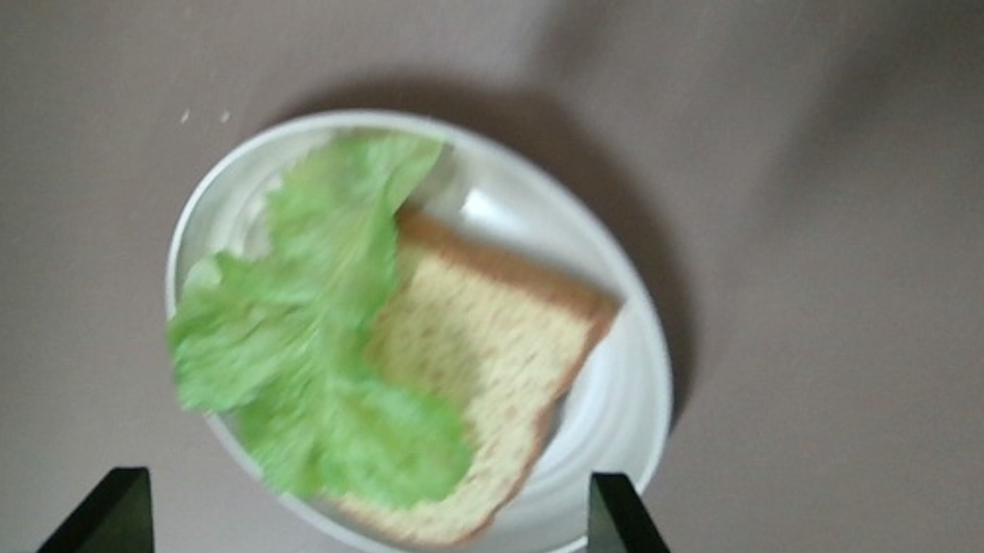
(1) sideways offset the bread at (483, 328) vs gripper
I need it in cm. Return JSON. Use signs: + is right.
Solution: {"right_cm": 3.1}
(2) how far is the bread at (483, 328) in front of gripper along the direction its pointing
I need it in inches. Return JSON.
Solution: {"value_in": 4.1}
